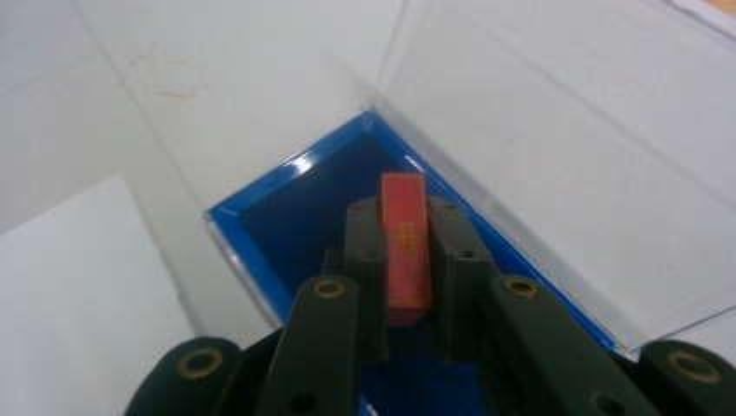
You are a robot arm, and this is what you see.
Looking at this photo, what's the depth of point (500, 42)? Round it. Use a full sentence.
The camera is separated from point (500, 42) by 8 in.
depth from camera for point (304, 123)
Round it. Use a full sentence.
Along the camera's viewing axis, point (304, 123) is 7 in out.
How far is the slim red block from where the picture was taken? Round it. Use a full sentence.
The camera sees the slim red block at a depth of 4 in.
